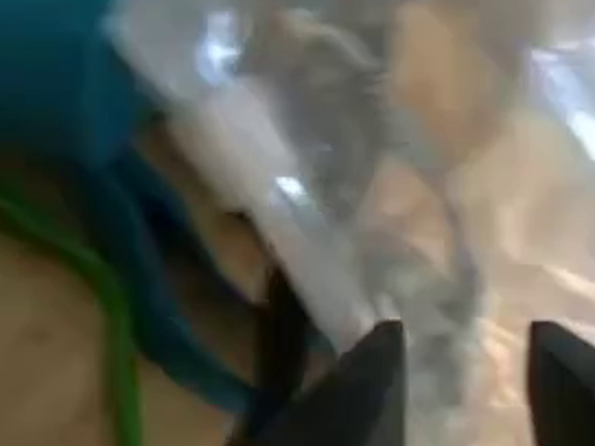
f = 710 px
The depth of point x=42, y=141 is 3.8 in.
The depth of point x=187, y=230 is 4.9 in.
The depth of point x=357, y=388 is 3.0 in.
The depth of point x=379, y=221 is 6.0 in.
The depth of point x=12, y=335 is 4.0 in.
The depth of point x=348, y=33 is 6.2 in.
